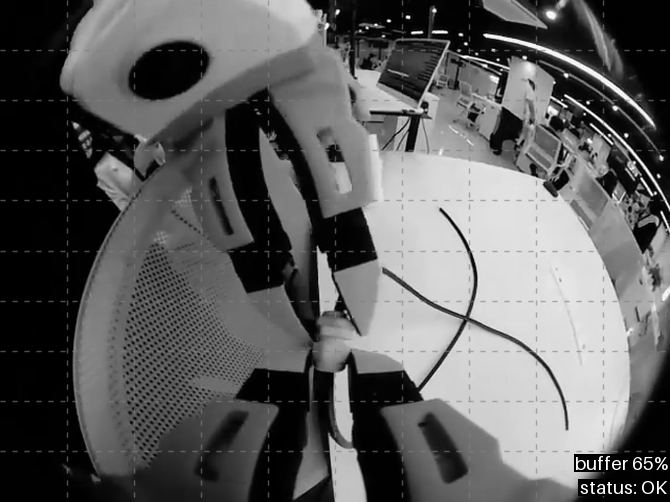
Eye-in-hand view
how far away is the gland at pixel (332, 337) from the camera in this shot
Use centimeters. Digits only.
10.4

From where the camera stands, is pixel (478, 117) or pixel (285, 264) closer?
pixel (285, 264)

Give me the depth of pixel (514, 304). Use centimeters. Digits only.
30.8

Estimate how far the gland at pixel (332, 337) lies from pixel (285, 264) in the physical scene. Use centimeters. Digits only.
4.3

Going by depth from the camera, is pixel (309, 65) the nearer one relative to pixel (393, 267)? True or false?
True

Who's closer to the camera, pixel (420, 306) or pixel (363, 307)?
pixel (363, 307)

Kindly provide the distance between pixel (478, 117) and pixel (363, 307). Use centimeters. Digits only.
510.2

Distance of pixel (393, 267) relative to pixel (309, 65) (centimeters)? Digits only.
32.7

